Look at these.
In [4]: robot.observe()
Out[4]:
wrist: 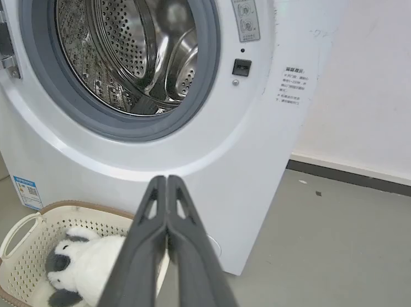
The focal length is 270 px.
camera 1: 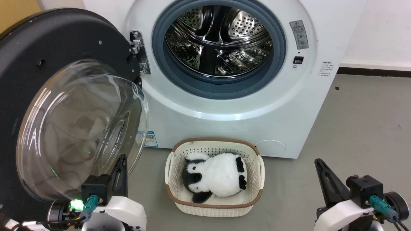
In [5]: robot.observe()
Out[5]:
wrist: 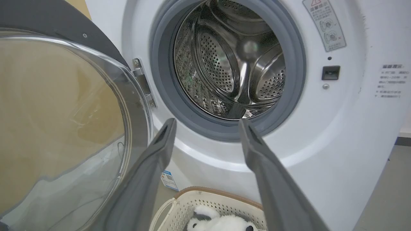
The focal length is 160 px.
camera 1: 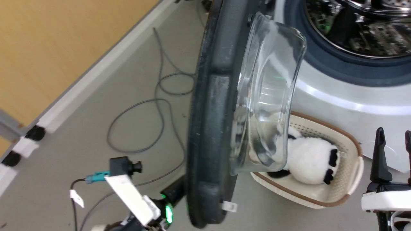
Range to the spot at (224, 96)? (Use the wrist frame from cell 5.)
74 cm.
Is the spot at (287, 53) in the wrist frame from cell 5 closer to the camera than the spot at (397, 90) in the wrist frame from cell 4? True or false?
True.
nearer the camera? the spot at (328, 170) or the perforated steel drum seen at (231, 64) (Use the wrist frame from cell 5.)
The spot at (328, 170).
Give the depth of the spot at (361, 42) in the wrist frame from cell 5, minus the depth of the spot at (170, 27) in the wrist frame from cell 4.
-55 cm.
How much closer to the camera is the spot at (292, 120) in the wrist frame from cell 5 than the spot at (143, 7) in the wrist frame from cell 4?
43 cm.
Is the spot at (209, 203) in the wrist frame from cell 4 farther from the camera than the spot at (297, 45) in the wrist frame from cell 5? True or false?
True.
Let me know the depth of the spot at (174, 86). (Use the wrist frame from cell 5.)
46 cm.
